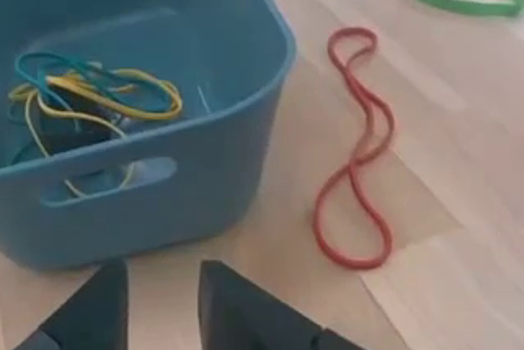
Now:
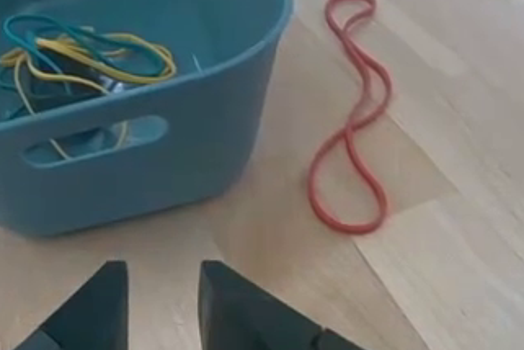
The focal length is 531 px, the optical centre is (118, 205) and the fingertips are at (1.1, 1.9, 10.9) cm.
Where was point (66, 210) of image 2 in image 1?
[77, 245]
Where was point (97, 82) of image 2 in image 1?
[105, 119]
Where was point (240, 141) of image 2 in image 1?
[246, 180]
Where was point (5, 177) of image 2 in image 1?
[18, 215]
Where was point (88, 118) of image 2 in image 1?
[100, 159]
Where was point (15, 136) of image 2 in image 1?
[29, 177]
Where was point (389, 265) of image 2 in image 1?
[395, 300]
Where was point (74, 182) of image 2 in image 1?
[85, 219]
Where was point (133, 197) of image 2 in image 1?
[142, 232]
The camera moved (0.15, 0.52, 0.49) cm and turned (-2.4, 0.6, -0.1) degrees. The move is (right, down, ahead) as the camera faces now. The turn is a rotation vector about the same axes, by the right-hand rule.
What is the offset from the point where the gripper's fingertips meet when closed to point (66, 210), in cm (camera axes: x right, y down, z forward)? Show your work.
Same point in image 1: (77, 245)
Lens distortion: small
With the camera's turn undone = (77, 245) rotated by (2.4, -0.6, 0.1) degrees = (71, 223)
Shift in y = 223 - 210 = 13 px
Pixels from centre = 223 - 205 = 18 px
Depth = (focal length * move down - pixels from centre * move ahead) / shift = (531 * 0.52 - 18 * 0.49) / 13 = (276.12 - 8.82) / 13 = 267.3 / 13 = 20.6 cm
Right of the camera = (x - centre x) * depth / focal length = (66 - 118) * 20.6 / 531 = -2.0 cm
Down from the camera = (y - centre y) * depth / focal length = (210 - 205) * 20.6 / 531 = 0.2 cm
From the fingertips = (right, down, depth) - fingertips = (-2.0, 0.2, 20.6) - (1.1, 1.9, 10.9) = (-3.1, -1.7, 9.7) cm
Would the fingertips close on that exact spot? no
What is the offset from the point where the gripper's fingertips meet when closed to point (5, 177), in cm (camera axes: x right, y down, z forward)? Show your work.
Same point in image 1: (18, 215)
Lens distortion: small
With the camera's turn undone = (18, 215) rotated by (2.4, -0.6, 0.1) degrees = (12, 193)
Shift in y = 193 - 177 = 16 px
Pixels from centre = 193 - 205 = -12 px
Depth = (focal length * move down - pixels from centre * move ahead) / shift = (531 * 0.52 - (-12) * 0.49) / 16 = (276.12 - (-5.88)) / 16 = 282 / 16 = 17.6 cm
Right of the camera = (x - centre x) * depth / focal length = (5 - 118) * 17.6 / 531 = -3.7 cm
Down from the camera = (y - centre y) * depth / focal length = (177 - 205) * 17.6 / 531 = -0.9 cm
From the fingertips = (right, down, depth) - fingertips = (-3.7, -0.9, 17.6) - (1.1, 1.9, 10.9) = (-4.8, -2.8, 6.7) cm
Would the fingertips close on that exact spot? no
